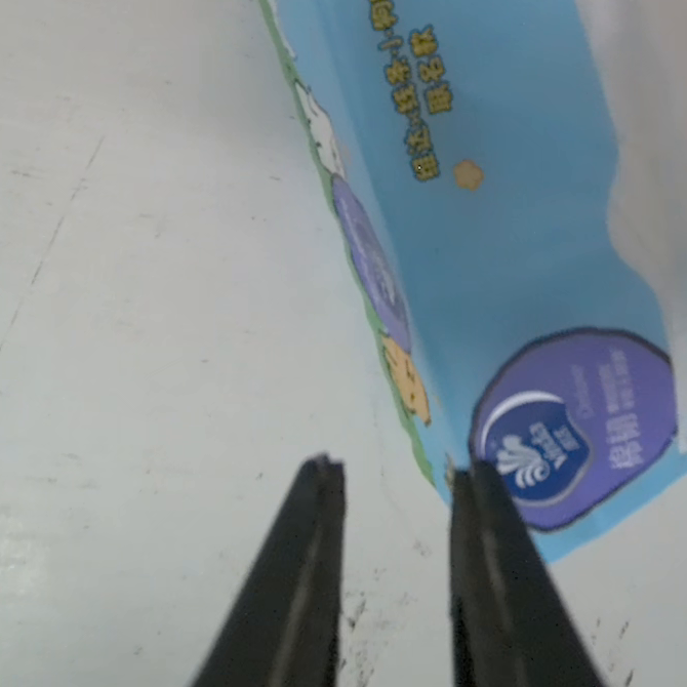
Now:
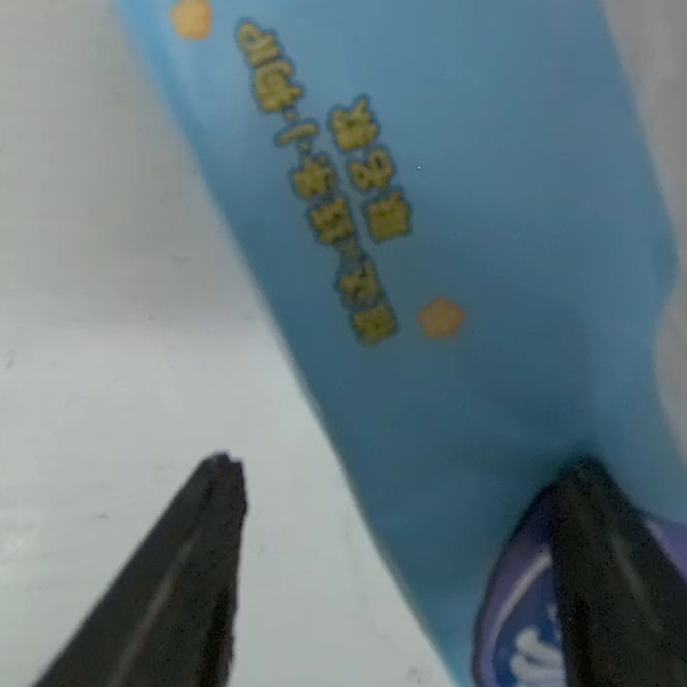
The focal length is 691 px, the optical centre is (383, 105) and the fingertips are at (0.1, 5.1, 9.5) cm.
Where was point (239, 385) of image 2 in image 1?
[301, 259]
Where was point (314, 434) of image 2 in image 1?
[348, 273]
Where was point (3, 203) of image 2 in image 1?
[165, 118]
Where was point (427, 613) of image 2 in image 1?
[443, 398]
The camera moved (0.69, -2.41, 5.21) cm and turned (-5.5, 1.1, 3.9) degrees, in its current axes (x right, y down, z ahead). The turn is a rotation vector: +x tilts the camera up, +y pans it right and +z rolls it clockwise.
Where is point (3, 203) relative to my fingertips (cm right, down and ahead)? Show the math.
Same point in image 1: (165, 118)
Lens distortion: small
With the camera's turn undone = (165, 118) rotated by (5.5, -1.1, -3.9) degrees = (149, 67)
Disparity in x = 149 − 3 = 146 px
Pixels from centre = 149 − 383 = -234 px
Depth = (focal length × move right − pixels from centre × move ahead) ÷ disparity = (691 × 0.69 − (-234) × 5.21) ÷ 146 = (476.79 − (-1219.14)) ÷ 146 = 1695.93 ÷ 146 = 11.6 cm
Right of the camera = (x − centre x) × depth ÷ focal length = (3 − 383) × 11.6 ÷ 691 = -6.4 cm
Down from the camera = (y − centre y) × depth ÷ focal length = (203 − 105) × 11.6 ÷ 691 = 1.6 cm
From the fingertips = (right, down, depth) − fingertips = (-6.4, 1.6, 11.6) − (0.1, 5.1, 9.5) = (-6.5, -3.5, 2.1) cm
Between the fingers? no
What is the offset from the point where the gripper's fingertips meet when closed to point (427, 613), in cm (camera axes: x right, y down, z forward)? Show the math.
Same point in image 1: (443, 398)
Lens distortion: small
With the camera's turn undone = (443, 398) rotated by (5.5, -1.1, -3.9) degrees = (445, 318)
Disparity in y = 318 − 613 = -295 px
Pixels from centre = 318 − 105 = 213 px
Depth = (focal length × move down − pixels from centre × move ahead) ÷ disparity = (691 × (-2.41) − 213 × 5.21) ÷ (-295) = (-1665.31 − 1109.73) ÷ (-295) = -2775.04 ÷ (-295) = 9.4 cm
Right of the camera ≈ 0.6 cm
Down from the camera ≈ 6.5 cm
From the fingertips = (right, down, depth) − fingertips = (0.6, 6.5, 9.4) − (0.1, 5.1, 9.5) = (0.5, 1.4, -0.1) cm
Between the fingers? maybe
